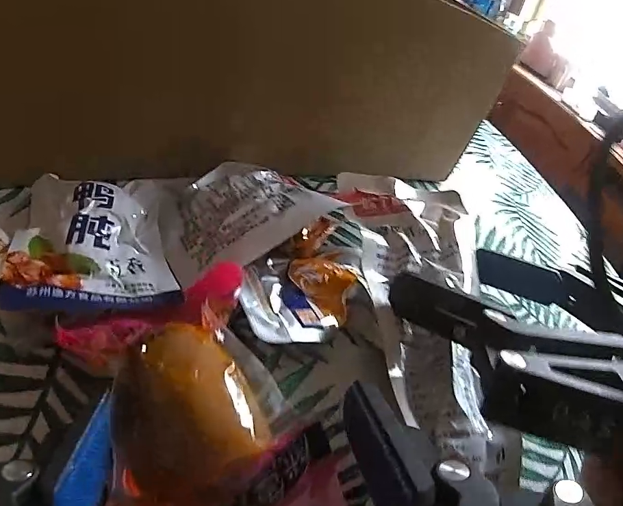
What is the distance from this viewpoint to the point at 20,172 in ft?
0.51

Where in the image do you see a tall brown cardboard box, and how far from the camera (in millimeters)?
(212,55), 156 millimeters

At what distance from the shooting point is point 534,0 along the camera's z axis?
144.9 cm

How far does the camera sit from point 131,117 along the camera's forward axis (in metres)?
0.16

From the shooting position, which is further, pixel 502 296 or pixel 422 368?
pixel 502 296

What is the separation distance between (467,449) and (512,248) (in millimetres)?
181

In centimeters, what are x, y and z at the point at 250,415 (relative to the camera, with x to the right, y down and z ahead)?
(-1.5, 4.1, 9.9)

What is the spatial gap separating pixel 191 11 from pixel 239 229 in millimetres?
89

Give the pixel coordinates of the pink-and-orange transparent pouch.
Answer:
(212,459)

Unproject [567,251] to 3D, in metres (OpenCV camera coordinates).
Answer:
(0.222, -0.005, 0.314)

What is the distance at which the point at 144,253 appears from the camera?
6.00 inches

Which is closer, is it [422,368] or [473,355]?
[473,355]

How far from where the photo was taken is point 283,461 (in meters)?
0.10

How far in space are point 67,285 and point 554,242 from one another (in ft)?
1.13

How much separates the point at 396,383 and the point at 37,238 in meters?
0.15

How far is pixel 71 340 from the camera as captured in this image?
0.12 meters

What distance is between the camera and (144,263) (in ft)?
0.49

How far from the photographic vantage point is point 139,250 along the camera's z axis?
0.494 feet

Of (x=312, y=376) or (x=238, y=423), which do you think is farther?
(x=312, y=376)
